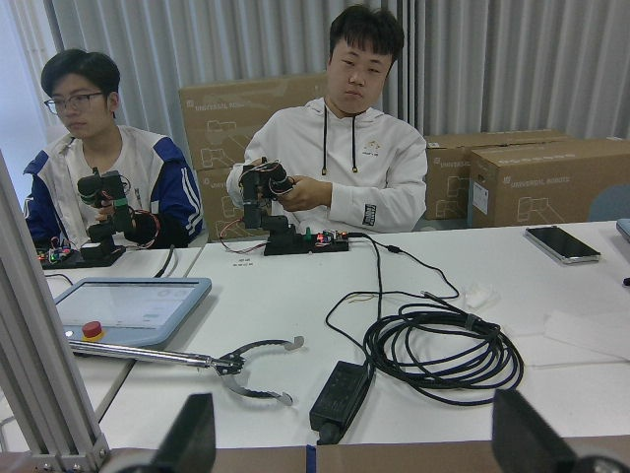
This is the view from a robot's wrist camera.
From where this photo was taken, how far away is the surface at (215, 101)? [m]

2.68

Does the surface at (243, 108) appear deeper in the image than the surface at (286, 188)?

yes

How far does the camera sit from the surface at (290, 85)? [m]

2.69

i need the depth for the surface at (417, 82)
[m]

3.03

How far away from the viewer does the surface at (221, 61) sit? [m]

3.03

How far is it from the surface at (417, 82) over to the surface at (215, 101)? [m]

1.33

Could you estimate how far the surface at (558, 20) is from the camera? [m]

2.92

